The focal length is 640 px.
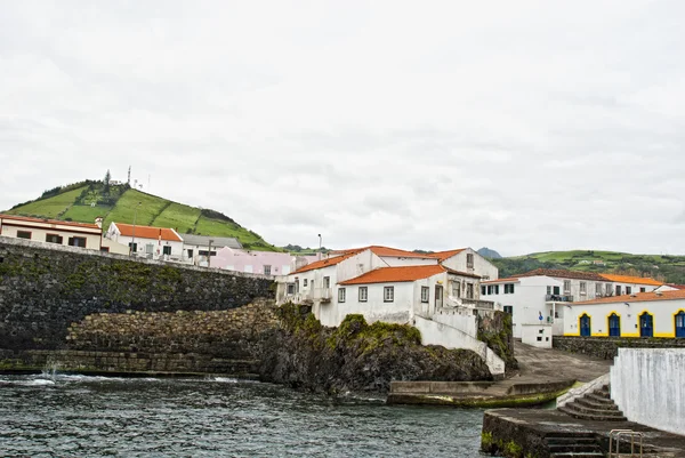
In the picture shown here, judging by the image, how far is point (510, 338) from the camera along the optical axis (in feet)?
160

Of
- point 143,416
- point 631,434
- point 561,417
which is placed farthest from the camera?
point 143,416

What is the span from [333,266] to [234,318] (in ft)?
38.9

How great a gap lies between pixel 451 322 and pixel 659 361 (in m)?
23.9

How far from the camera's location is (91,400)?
115 ft

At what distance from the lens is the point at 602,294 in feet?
233

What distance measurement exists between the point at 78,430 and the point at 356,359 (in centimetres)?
2039

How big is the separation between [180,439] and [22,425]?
22.8 ft

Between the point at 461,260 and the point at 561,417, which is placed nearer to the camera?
the point at 561,417

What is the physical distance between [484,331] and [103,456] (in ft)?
96.1

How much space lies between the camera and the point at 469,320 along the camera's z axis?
1709 inches

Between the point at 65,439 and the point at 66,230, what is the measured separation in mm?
40220

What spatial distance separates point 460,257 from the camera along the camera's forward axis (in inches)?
2419

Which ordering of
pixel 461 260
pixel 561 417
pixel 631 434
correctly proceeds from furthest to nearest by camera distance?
pixel 461 260, pixel 561 417, pixel 631 434

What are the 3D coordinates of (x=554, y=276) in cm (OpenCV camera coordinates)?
(2218, 502, 6725)

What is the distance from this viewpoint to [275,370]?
5256 centimetres

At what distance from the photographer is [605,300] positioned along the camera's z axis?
2212 inches

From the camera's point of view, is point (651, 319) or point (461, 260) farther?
point (461, 260)

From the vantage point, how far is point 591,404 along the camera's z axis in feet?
79.2

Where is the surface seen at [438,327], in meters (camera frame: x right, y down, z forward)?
(6.46, 6.57, 42.97)

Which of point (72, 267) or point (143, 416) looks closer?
point (143, 416)

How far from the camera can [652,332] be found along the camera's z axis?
5100 cm

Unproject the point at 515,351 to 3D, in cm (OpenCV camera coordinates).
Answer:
(1455, 1027, 5400)
